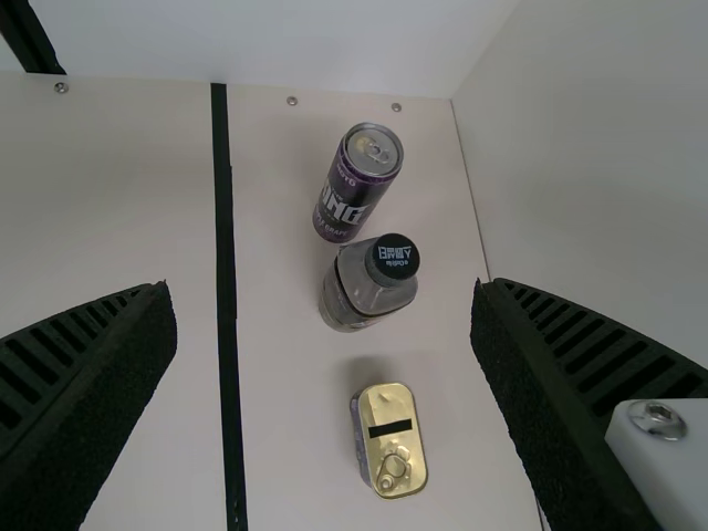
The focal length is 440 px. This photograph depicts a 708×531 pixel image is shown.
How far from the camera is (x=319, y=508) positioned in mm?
410

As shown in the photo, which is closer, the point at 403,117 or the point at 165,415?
the point at 165,415

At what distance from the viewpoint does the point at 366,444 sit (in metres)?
0.398

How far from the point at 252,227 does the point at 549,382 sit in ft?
1.438

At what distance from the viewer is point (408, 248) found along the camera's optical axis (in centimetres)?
33.5

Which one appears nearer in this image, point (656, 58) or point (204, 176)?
point (656, 58)

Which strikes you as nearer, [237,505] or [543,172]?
[237,505]

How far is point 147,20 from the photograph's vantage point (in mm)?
434

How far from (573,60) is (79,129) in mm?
509

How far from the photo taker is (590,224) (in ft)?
1.296

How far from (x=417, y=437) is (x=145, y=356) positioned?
36.1cm

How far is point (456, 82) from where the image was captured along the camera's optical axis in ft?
1.894

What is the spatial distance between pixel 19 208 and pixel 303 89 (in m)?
0.342

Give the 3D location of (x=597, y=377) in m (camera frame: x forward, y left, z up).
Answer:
(0.071, -0.040, -0.019)

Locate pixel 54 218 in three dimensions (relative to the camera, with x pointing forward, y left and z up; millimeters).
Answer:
(432, 302, 47)

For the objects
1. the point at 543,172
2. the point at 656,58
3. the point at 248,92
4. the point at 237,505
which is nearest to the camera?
the point at 656,58

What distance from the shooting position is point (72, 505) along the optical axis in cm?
6.9

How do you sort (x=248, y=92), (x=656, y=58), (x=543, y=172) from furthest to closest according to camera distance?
1. (x=248, y=92)
2. (x=543, y=172)
3. (x=656, y=58)

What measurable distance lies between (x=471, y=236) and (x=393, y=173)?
0.215 m

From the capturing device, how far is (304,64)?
0.518m

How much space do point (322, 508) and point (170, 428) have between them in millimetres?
161

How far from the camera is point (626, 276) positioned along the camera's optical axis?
0.362 metres

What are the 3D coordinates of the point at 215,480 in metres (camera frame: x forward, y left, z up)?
(0.396, 0.128, -0.198)
